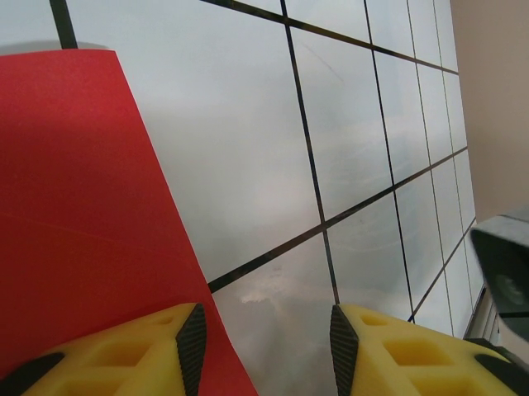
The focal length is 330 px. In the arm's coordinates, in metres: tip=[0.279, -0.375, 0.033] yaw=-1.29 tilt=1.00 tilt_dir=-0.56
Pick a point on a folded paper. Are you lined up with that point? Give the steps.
Folded paper: at (73, 206)
Going straight down, the gripper lands at: (215, 308)
Error right in the picture ≈ -0.046 m
Error up in the picture ≈ 0.030 m
Picture right, in the arm's axes = (cos(yaw), sin(yaw)) = (cos(-1.29), sin(-1.29)) = (0.277, -0.961)
Picture up, in the arm's axes = (-sin(yaw), cos(yaw)) = (0.961, 0.277)
Move = error right × picture right + error up × picture up = -0.046 × (0.277, -0.961) + 0.030 × (0.961, 0.277) = (0.016, 0.053) m
Goal = tip + move = (0.279, -0.375) + (0.016, 0.053) = (0.295, -0.322) m
Distance to move = √(0.016² + 0.053²) = 0.055 m
Lined up (within 0.02 m)? 0.055 ≥ 0.02, so no
